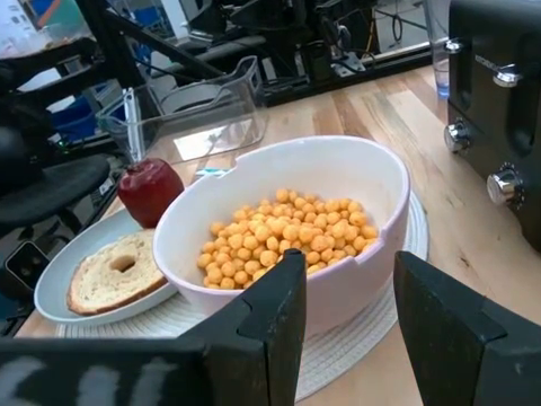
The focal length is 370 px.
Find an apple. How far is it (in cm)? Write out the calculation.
Pixel: (150, 184)
Edges: (128, 210), (170, 167)
Span in pixels = sqrt((170 - 128)**2 + (210 - 167)**2) = 60 px
Real span ~ 6.3 cm
Depth = focal length * real span / span in pixels = 370 * 6.3 / 60 = 38.9 cm
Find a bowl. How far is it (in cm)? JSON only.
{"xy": [336, 167], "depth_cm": 31.9}
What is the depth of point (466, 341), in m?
0.063
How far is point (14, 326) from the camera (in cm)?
36.8
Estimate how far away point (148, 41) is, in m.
0.688
